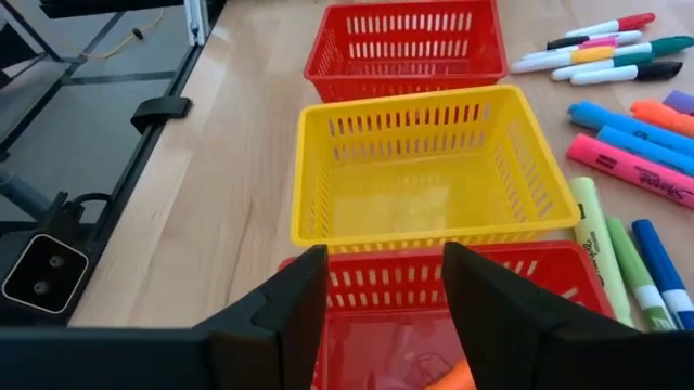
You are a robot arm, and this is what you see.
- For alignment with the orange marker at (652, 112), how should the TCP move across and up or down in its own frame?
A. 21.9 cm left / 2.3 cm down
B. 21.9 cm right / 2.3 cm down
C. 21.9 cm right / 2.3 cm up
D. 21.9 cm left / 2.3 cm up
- C. 21.9 cm right / 2.3 cm up
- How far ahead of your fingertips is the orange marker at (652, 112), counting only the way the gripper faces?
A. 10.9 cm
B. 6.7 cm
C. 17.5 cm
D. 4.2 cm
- C. 17.5 cm
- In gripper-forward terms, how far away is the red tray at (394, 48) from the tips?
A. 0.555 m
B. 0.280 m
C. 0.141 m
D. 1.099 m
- B. 0.280 m
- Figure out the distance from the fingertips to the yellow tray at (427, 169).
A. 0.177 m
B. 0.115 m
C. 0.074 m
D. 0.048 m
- A. 0.177 m
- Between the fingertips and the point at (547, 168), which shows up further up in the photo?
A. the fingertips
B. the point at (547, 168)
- B. the point at (547, 168)
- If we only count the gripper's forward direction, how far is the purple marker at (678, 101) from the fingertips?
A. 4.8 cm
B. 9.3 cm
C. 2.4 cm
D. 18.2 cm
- D. 18.2 cm
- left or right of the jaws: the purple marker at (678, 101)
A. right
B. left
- A. right
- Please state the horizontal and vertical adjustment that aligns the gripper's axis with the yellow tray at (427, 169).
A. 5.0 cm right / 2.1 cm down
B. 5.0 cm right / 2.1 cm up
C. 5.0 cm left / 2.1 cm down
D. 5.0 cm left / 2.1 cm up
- A. 5.0 cm right / 2.1 cm down
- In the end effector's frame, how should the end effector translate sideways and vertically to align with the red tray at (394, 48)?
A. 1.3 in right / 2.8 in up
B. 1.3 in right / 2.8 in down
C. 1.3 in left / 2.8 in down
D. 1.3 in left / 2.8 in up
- A. 1.3 in right / 2.8 in up
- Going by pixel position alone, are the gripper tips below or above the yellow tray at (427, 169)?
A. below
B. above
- A. below
